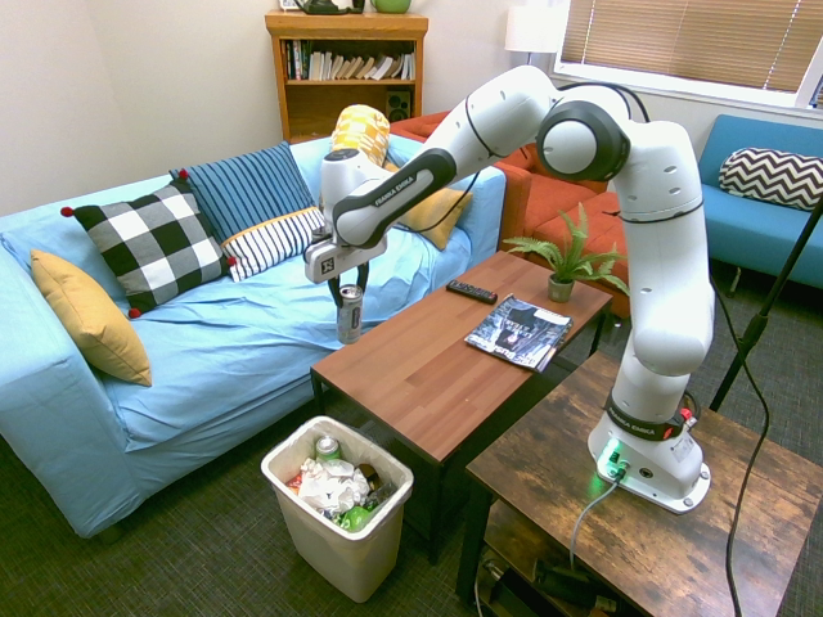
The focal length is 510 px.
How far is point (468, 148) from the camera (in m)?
0.791
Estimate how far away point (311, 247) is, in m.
1.009
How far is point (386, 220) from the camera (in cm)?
86.3
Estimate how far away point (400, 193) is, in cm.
83.1
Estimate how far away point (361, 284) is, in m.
1.157
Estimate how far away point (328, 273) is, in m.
1.055
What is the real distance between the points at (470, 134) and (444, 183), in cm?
8.2
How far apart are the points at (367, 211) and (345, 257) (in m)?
0.223
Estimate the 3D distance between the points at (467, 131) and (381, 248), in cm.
40.6
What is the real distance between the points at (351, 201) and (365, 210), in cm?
3.3
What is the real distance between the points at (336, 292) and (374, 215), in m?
0.295
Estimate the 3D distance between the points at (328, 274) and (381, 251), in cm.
14.3
